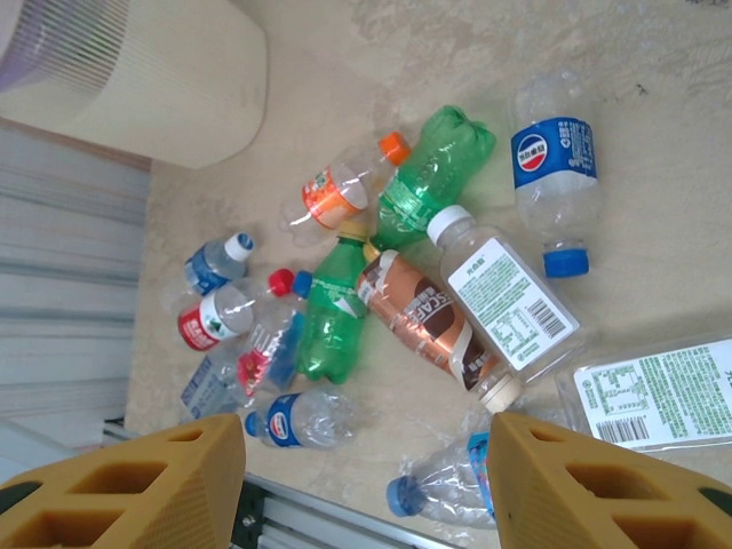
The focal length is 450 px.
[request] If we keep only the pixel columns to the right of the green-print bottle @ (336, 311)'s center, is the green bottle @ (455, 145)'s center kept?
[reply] yes
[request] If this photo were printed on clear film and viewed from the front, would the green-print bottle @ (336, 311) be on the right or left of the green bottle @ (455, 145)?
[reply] left
